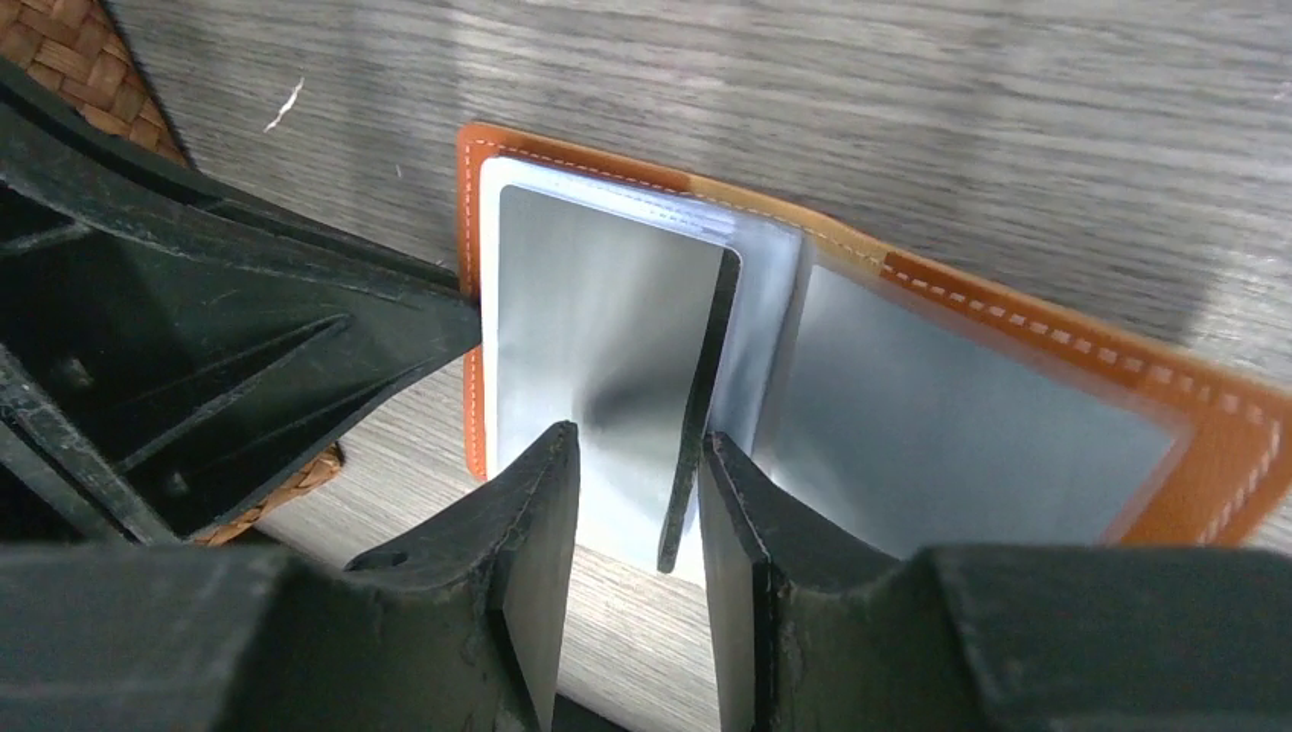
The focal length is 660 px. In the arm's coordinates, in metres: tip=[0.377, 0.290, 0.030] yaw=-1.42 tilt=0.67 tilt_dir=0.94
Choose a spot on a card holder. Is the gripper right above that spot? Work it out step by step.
Card holder: pixel (975, 412)
Spot straight below the gripper: (643, 436)
Offset right in the image ≈ 0.066 m
Offset up in the image ≈ 0.021 m
Image right, in the arm's axes = (cos(yaw), sin(yaw)) = (cos(-1.42), sin(-1.42)) = (0.150, -0.989)
Image up, in the arm's axes = (-sin(yaw), cos(yaw)) = (0.989, 0.150)
Move = offset right × image right + offset up × image up = 0.066 × (0.150, -0.989) + 0.021 × (0.989, 0.150) = (0.031, -0.062) m
Target = tip + move = (0.377, 0.290) + (0.031, -0.062) = (0.408, 0.228) m
Distance to move = √(0.031² + (-0.062)²) = 0.069 m
Lined up (within 0.02 m)? 0.069 ≥ 0.02, so no
